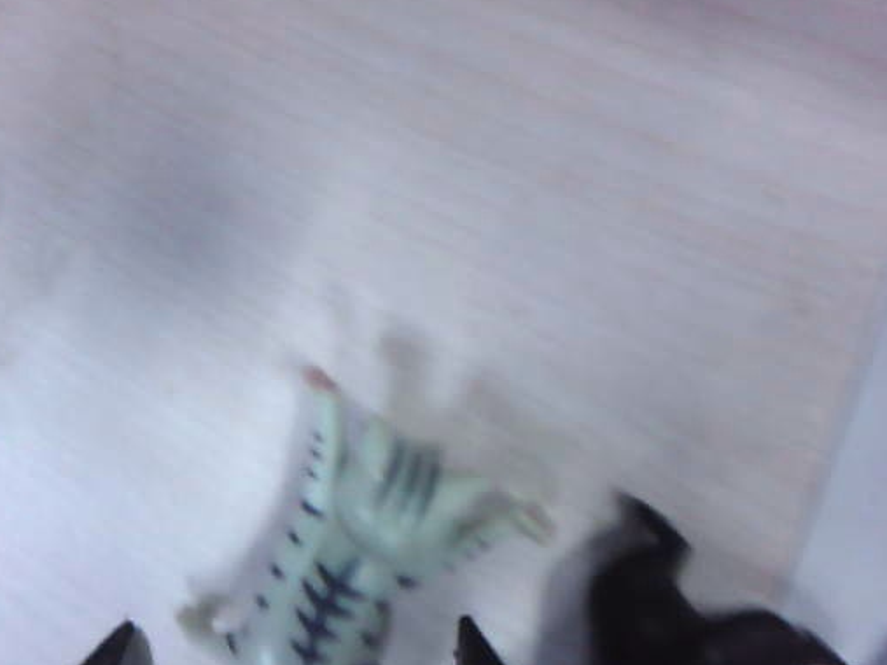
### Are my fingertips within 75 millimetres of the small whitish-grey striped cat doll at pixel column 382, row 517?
yes

